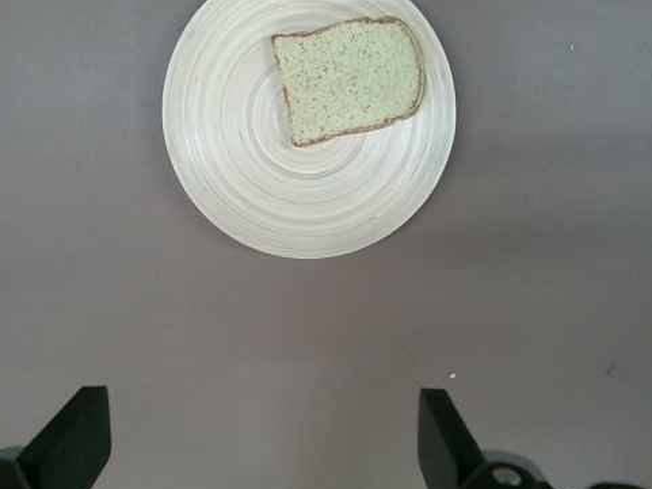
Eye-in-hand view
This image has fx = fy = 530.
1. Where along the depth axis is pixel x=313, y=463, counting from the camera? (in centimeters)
around 68.0 centimeters
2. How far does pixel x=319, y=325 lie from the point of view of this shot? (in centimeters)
around 63.5 centimeters
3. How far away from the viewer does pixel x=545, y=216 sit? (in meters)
around 0.603 meters
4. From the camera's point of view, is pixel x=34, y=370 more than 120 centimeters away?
nope
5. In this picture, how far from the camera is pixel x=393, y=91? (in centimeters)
around 52.7 centimeters
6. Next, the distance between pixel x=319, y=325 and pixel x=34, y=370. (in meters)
around 0.363 meters
